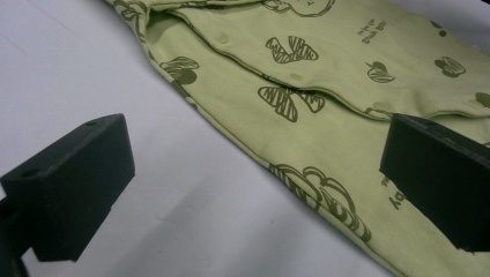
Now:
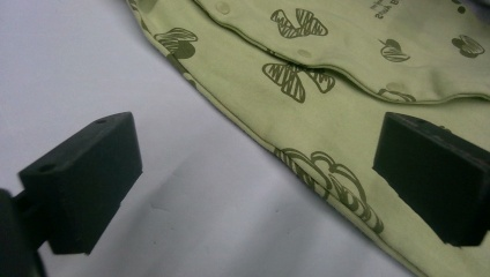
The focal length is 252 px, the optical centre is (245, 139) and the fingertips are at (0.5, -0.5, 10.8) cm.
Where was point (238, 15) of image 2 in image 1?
[236, 44]
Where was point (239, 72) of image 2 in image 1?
[237, 95]
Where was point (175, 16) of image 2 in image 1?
[178, 46]
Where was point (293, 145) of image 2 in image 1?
[287, 161]
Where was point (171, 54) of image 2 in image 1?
[175, 81]
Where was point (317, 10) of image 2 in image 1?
[308, 37]
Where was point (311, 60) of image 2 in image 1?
[302, 83]
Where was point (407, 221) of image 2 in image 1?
[394, 230]
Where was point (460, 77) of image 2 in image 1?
[441, 96]
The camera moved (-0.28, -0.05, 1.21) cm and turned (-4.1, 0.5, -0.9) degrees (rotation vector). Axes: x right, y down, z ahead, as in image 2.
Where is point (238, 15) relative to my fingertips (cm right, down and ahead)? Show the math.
Same point in image 1: (236, 44)
Lens distortion: small
With the camera's turn undone = (236, 44) rotated by (4.1, -0.5, 0.9) degrees = (235, 23)
Parallax in y = 23 - 15 = 8 px, too small to triangulate
Estimated depth ≈ 16.5 cm
Right of the camera = (x - centre x) · depth / focal length = (238 - 245) · 16.5 / 252 = -0.5 cm
Down from the camera = (y - centre y) · depth / focal length = (15 - 139) · 16.5 / 252 = -8.1 cm
Offset = (right, down, depth) - fingertips = (-0.5, -8.1, 16.5) - (0.5, -0.5, 10.8) = (-1.0, -7.6, 5.7) cm
If I closed now, would that point be between the fingertips? no
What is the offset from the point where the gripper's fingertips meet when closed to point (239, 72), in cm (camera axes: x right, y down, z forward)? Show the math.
Same point in image 1: (237, 95)
Lens distortion: small
With the camera's turn undone = (237, 95) rotated by (4.1, -0.5, 0.9) degrees = (236, 76)
Parallax in y = 76 - 72 = 4 px, too small to triangulate
Estimated depth ≈ 14.3 cm
Right of the camera = (x - centre x) · depth / focal length = (239 - 245) · 14.3 / 252 = -0.3 cm
Down from the camera = (y - centre y) · depth / focal length = (72 - 139) · 14.3 / 252 = -3.8 cm
Offset = (right, down, depth) - fingertips = (-0.3, -3.8, 14.3) - (0.5, -0.5, 10.8) = (-0.8, -3.3, 3.5) cm
If I closed now, would that point be between the fingertips? no
